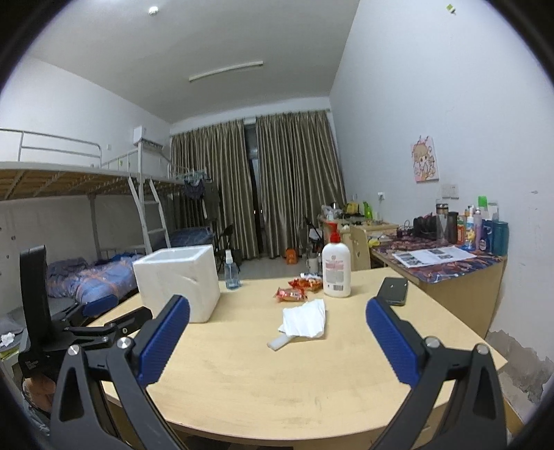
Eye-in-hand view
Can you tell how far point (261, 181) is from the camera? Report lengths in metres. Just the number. 3.759
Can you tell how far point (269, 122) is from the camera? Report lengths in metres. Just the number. 3.609
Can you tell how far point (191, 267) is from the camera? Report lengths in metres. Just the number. 0.436
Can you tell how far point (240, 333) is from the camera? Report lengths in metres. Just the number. 0.408
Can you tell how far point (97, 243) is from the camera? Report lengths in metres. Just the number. 2.001
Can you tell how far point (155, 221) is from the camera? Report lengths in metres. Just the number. 3.389
